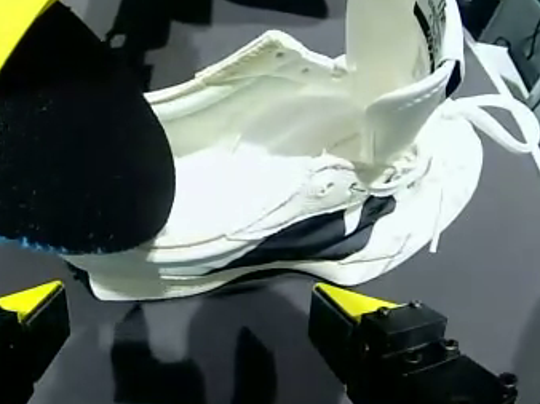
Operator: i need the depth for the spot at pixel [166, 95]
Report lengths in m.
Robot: 0.139
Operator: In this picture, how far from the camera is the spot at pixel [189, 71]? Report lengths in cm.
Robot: 26.5
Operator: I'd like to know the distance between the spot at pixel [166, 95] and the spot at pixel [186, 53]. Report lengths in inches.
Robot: 6.3
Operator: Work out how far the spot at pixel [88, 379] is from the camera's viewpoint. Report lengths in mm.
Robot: 163
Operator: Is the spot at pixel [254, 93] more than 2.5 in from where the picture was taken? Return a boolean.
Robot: true
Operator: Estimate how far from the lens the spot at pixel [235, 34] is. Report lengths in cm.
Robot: 29.2
